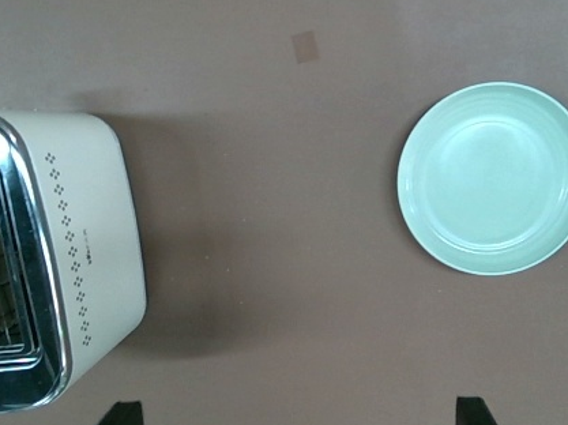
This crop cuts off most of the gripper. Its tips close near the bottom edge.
Q1. Quick one: fingertip distance to the toaster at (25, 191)? Tell me briefly.
A1. 0.336 m from the fingertips.

Q2. For alignment with the mint-green plate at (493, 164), how should the TCP move sideways and vertically in the tool frame? Tell me briefly.
A2. Just 0.174 m right and 0.077 m up.

Q3. In the approach direction, what's the distance between the fingertips and the mint-green plate? Tell me briefly.
A3. I'd say 0.398 m.

